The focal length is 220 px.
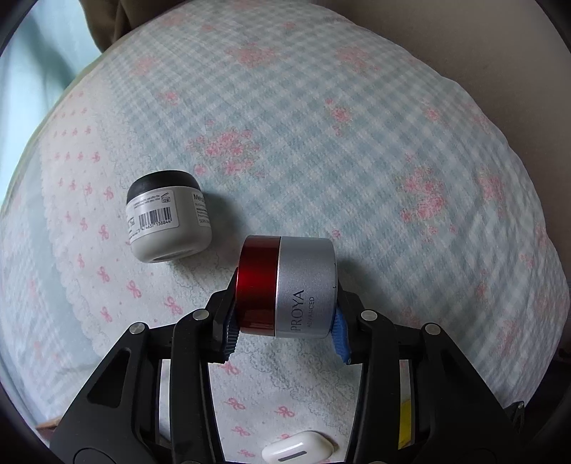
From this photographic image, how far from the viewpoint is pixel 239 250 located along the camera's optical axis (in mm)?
147

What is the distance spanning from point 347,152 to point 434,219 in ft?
0.287

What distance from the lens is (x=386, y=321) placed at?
0.236ft

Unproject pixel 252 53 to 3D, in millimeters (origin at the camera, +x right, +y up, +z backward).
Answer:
(-36, 177, -185)

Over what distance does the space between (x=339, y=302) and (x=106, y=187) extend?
220mm

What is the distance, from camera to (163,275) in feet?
0.473

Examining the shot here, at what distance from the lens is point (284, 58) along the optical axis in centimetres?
18.1

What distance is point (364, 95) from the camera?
0.169m

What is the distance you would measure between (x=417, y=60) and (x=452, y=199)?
8.22 inches

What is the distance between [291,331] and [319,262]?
0.035 metres

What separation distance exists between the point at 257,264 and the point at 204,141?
4.82 inches

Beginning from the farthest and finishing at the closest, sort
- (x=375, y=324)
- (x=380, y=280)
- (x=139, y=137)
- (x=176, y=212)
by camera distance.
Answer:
(x=139, y=137) → (x=380, y=280) → (x=176, y=212) → (x=375, y=324)

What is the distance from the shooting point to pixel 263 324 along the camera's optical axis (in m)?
0.090

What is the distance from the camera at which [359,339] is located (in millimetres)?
68

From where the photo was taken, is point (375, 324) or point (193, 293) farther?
point (193, 293)

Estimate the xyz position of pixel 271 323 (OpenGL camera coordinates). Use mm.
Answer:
(-7, -47, -90)

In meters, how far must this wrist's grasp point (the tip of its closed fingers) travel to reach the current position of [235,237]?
0.045

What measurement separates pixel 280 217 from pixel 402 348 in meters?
0.111

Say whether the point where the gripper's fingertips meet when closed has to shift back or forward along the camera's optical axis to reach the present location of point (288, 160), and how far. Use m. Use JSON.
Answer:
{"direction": "forward", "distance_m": 0.027}

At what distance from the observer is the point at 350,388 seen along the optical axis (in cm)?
12.5

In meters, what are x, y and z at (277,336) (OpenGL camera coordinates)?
(-0.004, -0.057, -0.095)

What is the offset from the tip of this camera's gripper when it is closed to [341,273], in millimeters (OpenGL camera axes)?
(37, -2, -12)

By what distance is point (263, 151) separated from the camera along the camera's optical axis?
16.0 centimetres

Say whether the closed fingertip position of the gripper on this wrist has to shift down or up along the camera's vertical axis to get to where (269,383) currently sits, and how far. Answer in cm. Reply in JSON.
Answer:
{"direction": "down", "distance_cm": 8.6}

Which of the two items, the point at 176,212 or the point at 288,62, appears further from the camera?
the point at 288,62

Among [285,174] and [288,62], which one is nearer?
[285,174]

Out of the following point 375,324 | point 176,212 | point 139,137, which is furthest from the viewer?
point 139,137
